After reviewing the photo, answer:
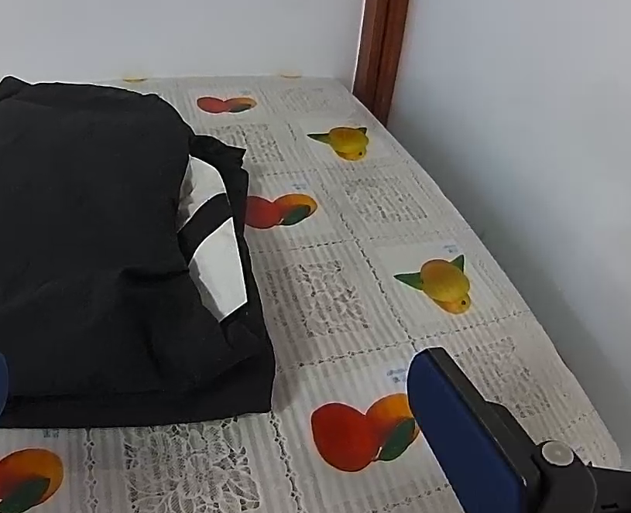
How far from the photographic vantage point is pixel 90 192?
1.096 ft

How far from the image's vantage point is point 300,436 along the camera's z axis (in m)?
0.313

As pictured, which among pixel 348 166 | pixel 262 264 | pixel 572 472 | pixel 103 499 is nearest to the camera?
pixel 572 472

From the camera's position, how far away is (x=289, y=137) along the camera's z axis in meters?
0.603

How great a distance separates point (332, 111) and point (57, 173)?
43.4cm

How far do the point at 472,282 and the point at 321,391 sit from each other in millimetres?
205

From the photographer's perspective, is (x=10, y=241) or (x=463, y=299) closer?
(x=10, y=241)

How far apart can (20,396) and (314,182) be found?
382 mm

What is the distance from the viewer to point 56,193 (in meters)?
0.326

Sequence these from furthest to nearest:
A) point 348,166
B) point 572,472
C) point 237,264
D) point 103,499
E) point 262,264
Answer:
point 348,166
point 262,264
point 237,264
point 103,499
point 572,472

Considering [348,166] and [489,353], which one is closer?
[489,353]

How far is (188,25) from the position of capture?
2.205ft

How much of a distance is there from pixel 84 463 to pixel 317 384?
17.3 cm

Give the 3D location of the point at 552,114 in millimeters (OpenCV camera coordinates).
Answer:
(289, -155, 497)

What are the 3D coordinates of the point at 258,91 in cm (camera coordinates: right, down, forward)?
(-8.1, -25.1, 69.3)

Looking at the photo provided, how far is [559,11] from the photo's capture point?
443 mm

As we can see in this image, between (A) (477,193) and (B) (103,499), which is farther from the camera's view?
(A) (477,193)

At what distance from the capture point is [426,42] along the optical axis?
0.686 metres

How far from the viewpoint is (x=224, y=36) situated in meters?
0.710

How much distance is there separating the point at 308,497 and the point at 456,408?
0.232 metres

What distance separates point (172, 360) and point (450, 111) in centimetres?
56.3

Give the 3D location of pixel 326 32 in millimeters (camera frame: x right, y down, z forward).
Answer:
(33, -392, 778)

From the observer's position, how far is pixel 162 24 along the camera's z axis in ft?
2.138
